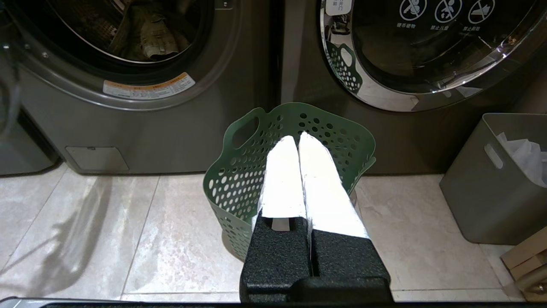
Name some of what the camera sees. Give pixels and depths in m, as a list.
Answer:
- basket (239, 180): 0.706 m

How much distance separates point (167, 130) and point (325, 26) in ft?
1.683

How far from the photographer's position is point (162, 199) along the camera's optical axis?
0.888m

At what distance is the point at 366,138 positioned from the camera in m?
0.679

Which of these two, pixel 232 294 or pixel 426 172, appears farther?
pixel 426 172

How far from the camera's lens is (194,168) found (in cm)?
93.1

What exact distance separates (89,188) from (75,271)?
0.921 feet

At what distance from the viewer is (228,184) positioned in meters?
0.673

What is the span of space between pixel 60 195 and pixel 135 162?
26.8cm

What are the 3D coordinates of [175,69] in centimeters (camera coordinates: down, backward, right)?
(-21.3, -70.4, -25.1)

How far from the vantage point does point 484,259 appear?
785 millimetres

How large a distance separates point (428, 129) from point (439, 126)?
0.030 meters

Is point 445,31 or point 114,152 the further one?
point 114,152

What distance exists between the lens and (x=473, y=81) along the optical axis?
2.197ft

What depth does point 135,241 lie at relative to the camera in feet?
2.591

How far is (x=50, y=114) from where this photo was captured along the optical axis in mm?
741

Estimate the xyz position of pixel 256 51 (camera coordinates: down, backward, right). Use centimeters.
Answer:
(-24.3, -66.2, -4.3)

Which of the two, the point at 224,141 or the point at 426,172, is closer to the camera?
the point at 224,141
